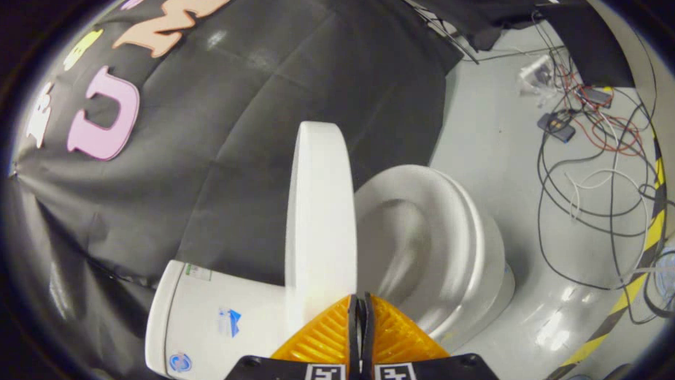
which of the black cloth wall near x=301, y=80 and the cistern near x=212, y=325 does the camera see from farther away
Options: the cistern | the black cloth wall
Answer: the black cloth wall
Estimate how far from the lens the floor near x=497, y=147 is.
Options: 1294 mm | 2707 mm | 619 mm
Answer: 619 mm
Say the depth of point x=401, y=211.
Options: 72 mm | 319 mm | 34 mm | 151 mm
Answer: 319 mm
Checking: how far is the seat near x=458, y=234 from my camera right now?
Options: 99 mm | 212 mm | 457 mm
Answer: 212 mm
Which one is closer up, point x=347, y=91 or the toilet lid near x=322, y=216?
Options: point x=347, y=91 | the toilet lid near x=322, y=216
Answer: the toilet lid near x=322, y=216
